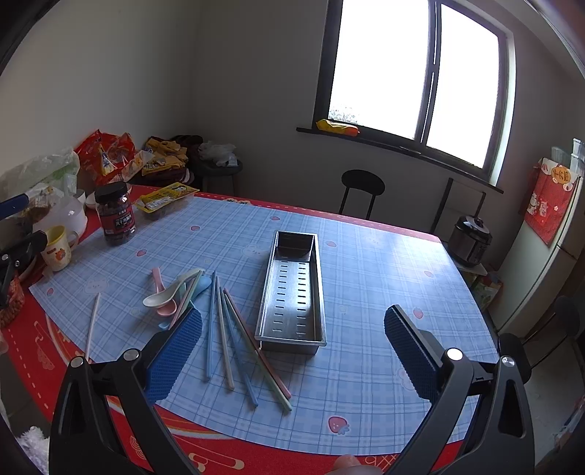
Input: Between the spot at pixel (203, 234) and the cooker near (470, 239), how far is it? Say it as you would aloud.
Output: One hundred thirty-five centimetres
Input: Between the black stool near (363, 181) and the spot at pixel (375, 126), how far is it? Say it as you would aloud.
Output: Forty-six centimetres
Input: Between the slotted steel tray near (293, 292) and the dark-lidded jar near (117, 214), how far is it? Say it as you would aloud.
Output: Forty-five centimetres
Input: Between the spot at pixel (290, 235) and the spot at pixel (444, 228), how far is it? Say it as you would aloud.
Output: One hundred forty-two centimetres
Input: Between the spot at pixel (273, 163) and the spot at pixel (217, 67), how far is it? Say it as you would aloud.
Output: Seventy-eight centimetres
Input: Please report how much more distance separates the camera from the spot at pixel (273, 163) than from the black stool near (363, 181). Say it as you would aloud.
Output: Twenty centimetres
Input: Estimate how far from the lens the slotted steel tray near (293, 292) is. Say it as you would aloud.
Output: Forty-one centimetres
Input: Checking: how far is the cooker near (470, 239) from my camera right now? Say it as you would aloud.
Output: One hundred centimetres
